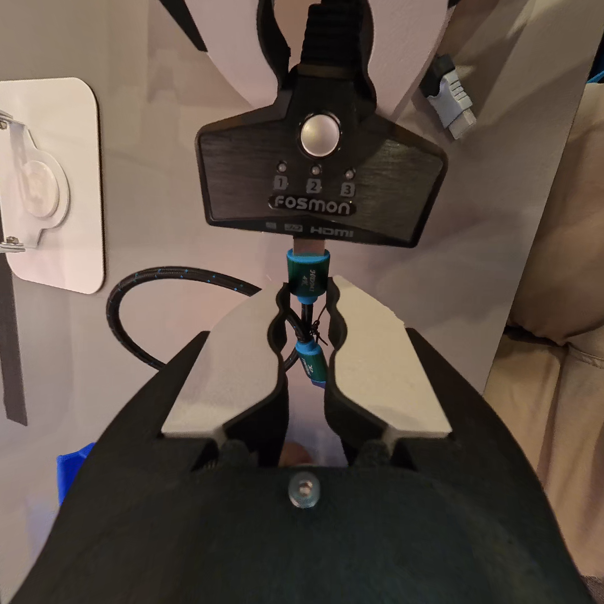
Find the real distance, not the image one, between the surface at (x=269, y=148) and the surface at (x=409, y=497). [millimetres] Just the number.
113
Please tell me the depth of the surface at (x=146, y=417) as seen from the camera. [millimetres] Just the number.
66
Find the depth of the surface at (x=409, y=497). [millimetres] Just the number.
47
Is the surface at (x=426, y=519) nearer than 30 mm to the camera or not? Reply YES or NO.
NO
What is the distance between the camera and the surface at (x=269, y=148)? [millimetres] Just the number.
103
